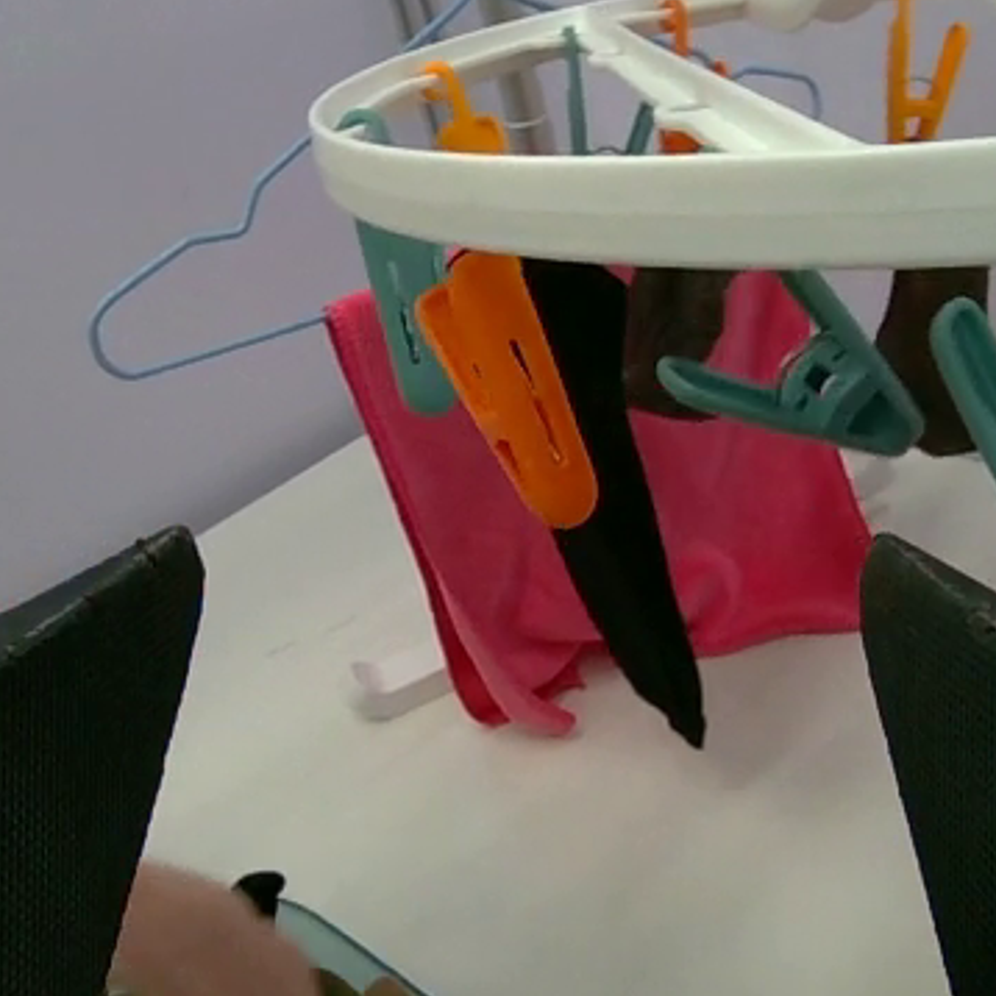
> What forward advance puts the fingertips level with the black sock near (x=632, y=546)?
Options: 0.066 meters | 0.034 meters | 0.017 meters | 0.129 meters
0.129 meters
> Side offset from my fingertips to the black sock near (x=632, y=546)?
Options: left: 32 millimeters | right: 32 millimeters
right: 32 millimeters
